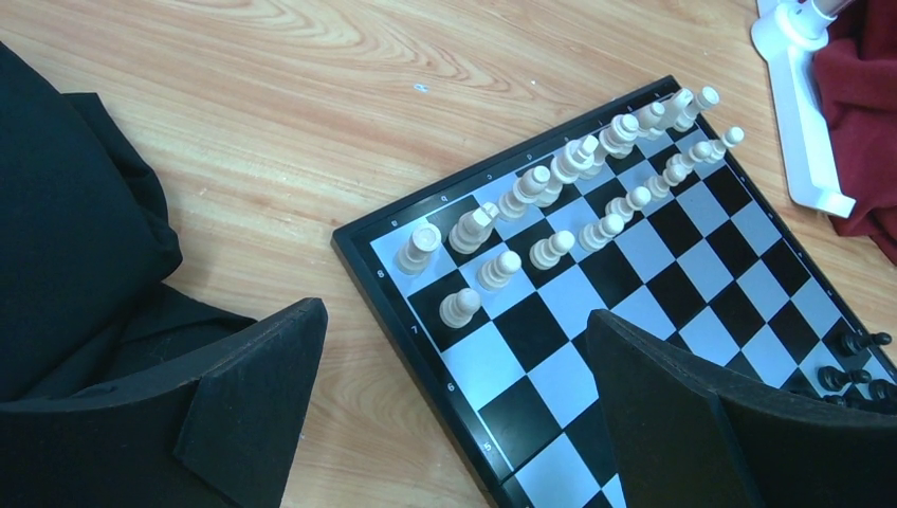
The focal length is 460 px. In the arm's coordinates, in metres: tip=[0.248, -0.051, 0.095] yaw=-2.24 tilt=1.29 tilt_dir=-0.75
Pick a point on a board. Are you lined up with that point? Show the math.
Board: pixel (705, 272)
Spot straight below the gripper: (411, 355)
Error right in the image ≈ 0.180 m
Error up in the image ≈ 0.064 m
Image right, in the arm's axes = (cos(yaw), sin(yaw)) = (cos(-2.24), sin(-2.24)) = (-0.620, -0.784)
Image up, in the arm's axes = (-sin(yaw), cos(yaw)) = (0.784, -0.620)
Move = error right × image right + error up × image up = 0.180 × (-0.620, -0.784) + 0.064 × (0.784, -0.620) = (-0.061, -0.181) m
Goal = tip + move = (0.248, -0.051) + (-0.061, -0.181) = (0.187, -0.232) m
Length of the move = √((-0.061)² + (-0.181)²) = 0.191 m
Lined up (within 0.02 m)? 0.191 ≥ 0.02, so no
